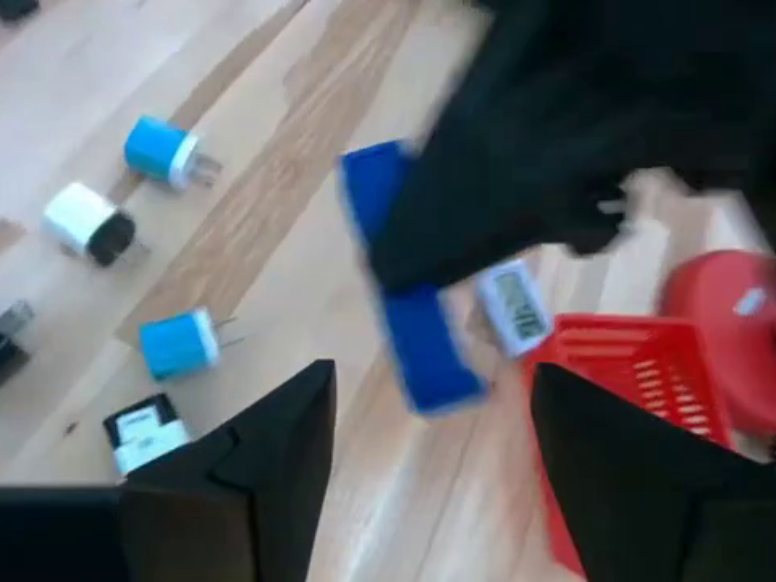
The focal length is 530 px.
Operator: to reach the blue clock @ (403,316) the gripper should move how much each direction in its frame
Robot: left: 7 mm; up: 12 mm; forward: 7 mm
